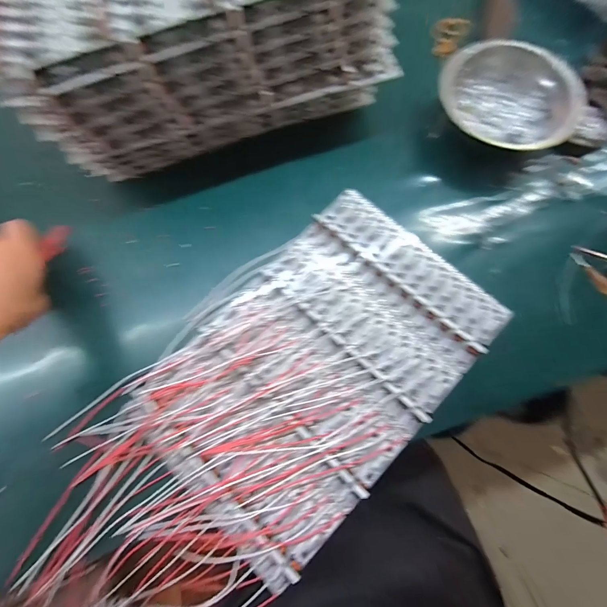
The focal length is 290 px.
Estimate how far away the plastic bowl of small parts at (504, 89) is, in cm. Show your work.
Endpoints: (438, 95), (587, 95)
Actual size ≈ 15.4 cm
Apparent size = 587 - 438 = 149 px
Depth = focal length * actual size / apparent size = 290 * 15.4 / 149 = 30.0 cm
